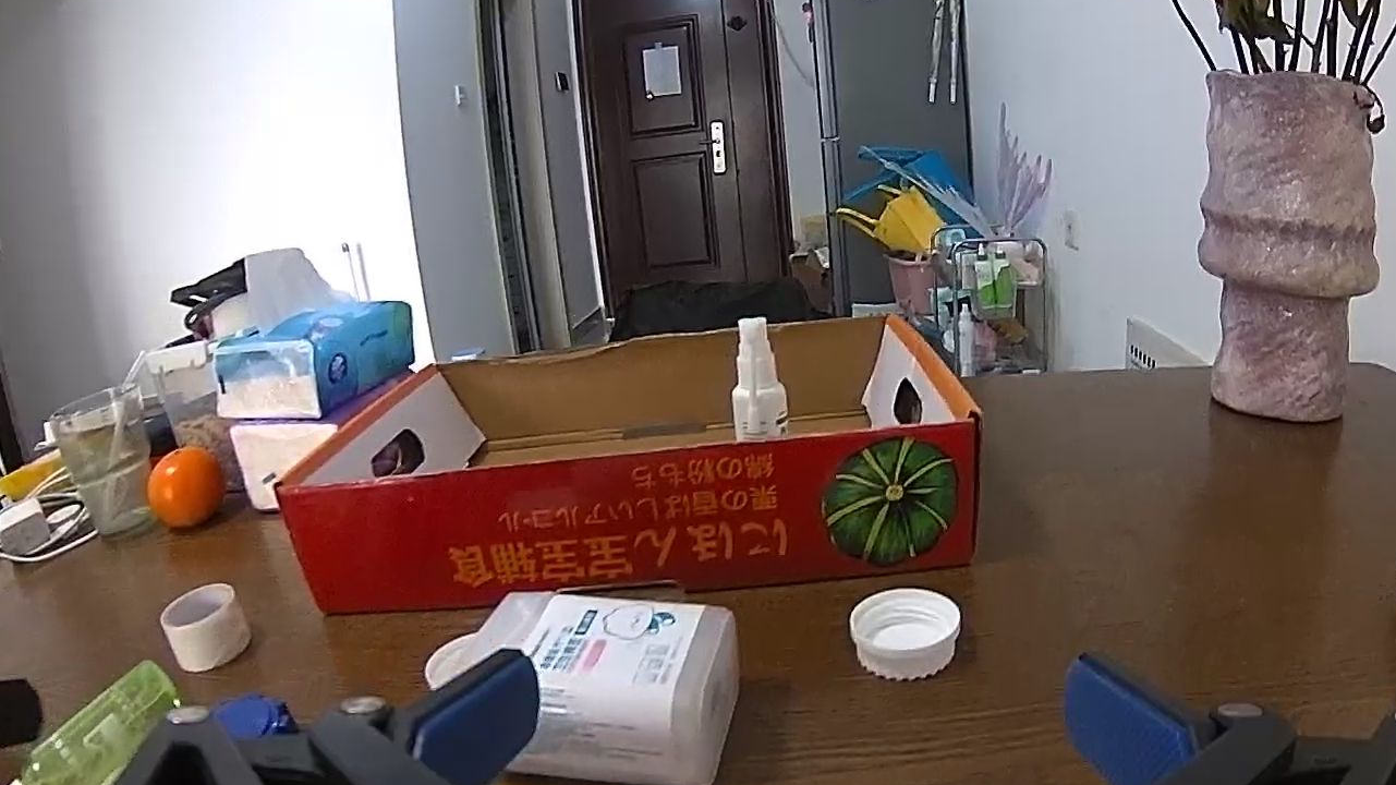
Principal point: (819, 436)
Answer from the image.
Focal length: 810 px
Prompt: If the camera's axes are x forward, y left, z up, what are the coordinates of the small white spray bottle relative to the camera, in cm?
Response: (42.4, 2.4, 4.1)

